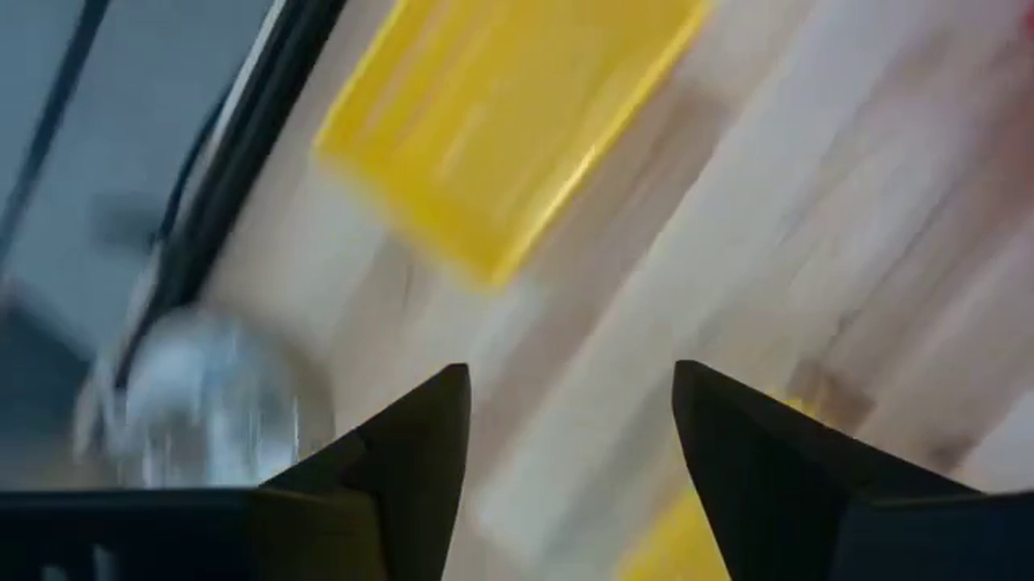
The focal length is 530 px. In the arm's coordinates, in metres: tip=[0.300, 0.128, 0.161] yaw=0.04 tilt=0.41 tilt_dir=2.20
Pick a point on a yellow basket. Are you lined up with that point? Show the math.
Yellow basket: at (501, 86)
Where the gripper would land: (620, 329)
Offset right in the picture ≈ -0.061 m
Offset up in the picture ≈ 0.130 m
Picture right, in the arm's axes = (cos(yaw), sin(yaw)) = (cos(0.04), sin(0.04)) = (0.999, 0.040)
Picture up, in the arm's axes = (-sin(yaw), cos(yaw)) = (-0.040, 0.999)
Move = offset right × picture right + offset up × picture up = -0.061 × (0.999, 0.040) + 0.130 × (-0.040, 0.999) = (-0.066, 0.127) m
Goal = tip + move = (0.300, 0.128) + (-0.066, 0.127) = (0.234, 0.255) m
Length of the move = √((-0.066)² + 0.127²) = 0.143 m
Lined up (within 0.02 m)? 0.143 ≥ 0.02, so no
